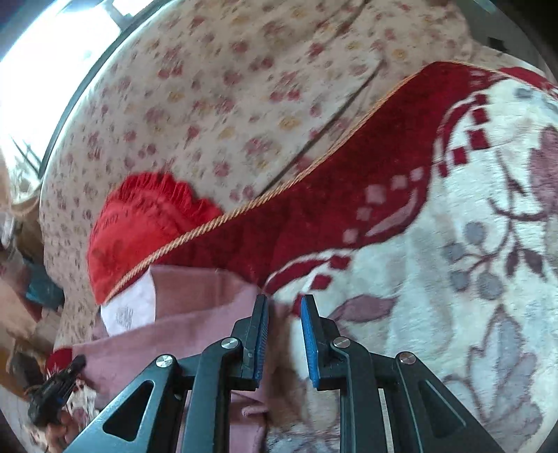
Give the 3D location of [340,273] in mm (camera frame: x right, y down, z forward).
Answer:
(61, 27, 211)

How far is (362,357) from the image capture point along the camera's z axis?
0.066 metres

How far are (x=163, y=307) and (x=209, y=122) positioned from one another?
0.964ft

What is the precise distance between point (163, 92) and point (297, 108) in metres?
0.241

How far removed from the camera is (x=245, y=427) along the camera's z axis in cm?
13.6

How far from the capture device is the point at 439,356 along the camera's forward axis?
0.109 metres

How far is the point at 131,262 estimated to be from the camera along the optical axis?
267 mm

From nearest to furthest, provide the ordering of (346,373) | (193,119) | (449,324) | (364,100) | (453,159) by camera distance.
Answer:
(346,373), (449,324), (453,159), (364,100), (193,119)

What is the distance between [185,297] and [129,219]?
6.38 inches

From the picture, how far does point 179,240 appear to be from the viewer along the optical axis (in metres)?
0.263

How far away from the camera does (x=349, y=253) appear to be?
0.223 m

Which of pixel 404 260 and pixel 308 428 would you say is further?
pixel 404 260

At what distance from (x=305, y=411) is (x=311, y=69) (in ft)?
1.369

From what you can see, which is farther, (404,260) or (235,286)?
(235,286)

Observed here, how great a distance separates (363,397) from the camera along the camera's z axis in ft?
0.161

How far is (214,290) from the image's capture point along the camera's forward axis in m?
0.236

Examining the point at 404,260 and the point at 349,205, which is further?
the point at 349,205

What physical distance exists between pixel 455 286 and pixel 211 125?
39.0 centimetres

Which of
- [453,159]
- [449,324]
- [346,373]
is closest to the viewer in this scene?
[346,373]

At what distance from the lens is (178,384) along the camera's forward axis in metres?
0.063

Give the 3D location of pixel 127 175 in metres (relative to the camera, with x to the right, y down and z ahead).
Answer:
(-0.312, -0.146, 0.340)

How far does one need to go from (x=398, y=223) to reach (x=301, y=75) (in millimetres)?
260

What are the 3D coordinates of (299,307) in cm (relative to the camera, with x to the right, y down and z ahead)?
(2.0, 6.2, 21.2)
